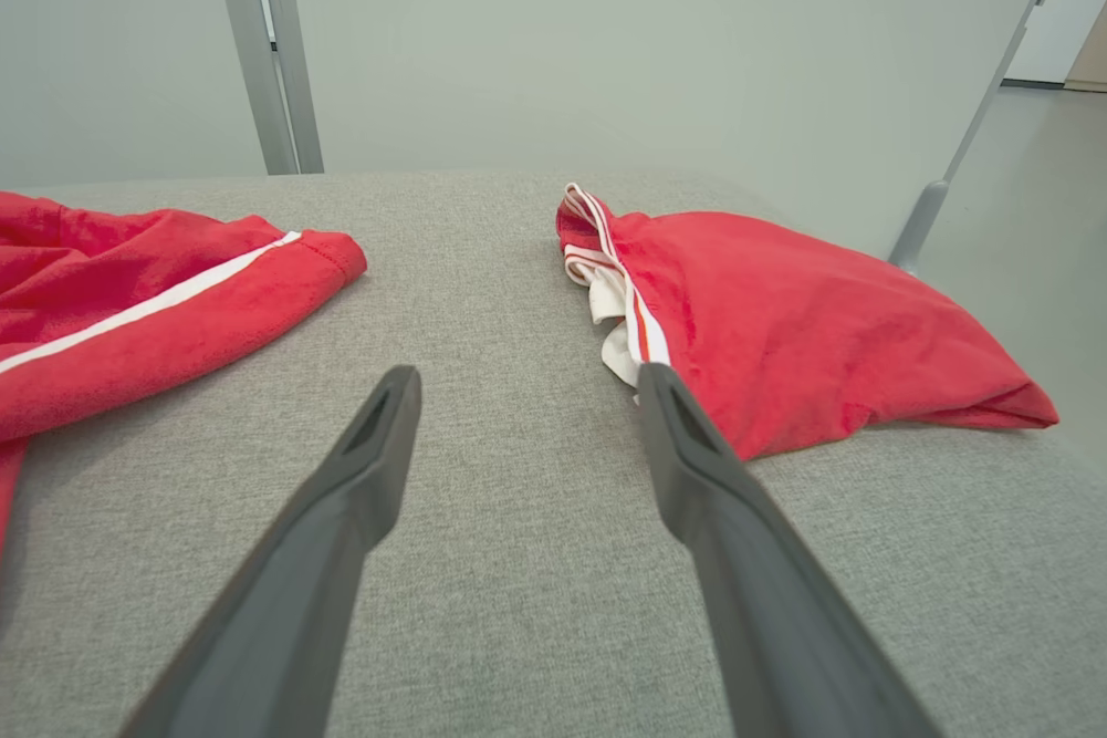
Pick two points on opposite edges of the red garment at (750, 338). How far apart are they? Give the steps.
True span ≈ 22.2 cm
Endpoints: (573, 279), (1017, 427)
Apparent span = √((1017 - 573)² + (427 - 279)²) = 468 px
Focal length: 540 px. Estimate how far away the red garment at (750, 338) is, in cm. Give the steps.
Distance = focal length × true span / apparent span = 540 × 22.2 / 468 = 25.6 cm
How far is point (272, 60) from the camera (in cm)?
61.4
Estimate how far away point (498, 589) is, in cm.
17.5
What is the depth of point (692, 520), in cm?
8.3
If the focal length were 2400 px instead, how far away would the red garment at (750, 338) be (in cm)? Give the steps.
Distance = focal length × true span / apparent span = 2400 × 22.2 / 468 = 113.8 cm
